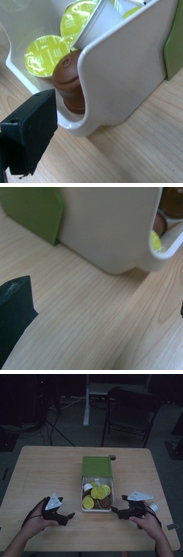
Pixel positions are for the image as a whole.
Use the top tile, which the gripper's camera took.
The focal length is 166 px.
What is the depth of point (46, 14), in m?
0.190
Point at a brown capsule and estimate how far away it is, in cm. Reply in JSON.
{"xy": [69, 80], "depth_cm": 11.6}
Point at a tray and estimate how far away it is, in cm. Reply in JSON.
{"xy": [123, 72], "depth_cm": 11.9}
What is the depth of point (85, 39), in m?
0.121
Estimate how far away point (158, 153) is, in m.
0.155
